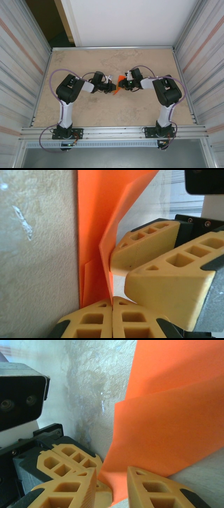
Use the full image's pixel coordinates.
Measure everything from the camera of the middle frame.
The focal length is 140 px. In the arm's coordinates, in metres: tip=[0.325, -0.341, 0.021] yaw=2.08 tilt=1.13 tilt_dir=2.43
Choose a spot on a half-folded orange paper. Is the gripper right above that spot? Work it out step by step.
Half-folded orange paper: pixel (92, 222)
Where the gripper would land: (111, 302)
Error right in the image ≈ -0.011 m
Error up in the image ≈ 0.053 m
Image right, in the arm's axes = (cos(yaw), sin(yaw)) = (cos(2.08), sin(2.08)) = (-0.487, 0.873)
Image up, in the arm's axes = (-sin(yaw), cos(yaw)) = (-0.873, -0.487)
Move = error right × image right + error up × image up = -0.011 × (-0.487, 0.873) + 0.053 × (-0.873, -0.487) = (-0.041, -0.035) m
Goal = tip + move = (0.325, -0.341) + (-0.041, -0.035) = (0.284, -0.376) m
Length of the move = √((-0.041)² + (-0.035)²) = 0.054 m
Lined up (within 0.02 m)? 0.054 ≥ 0.02, so no
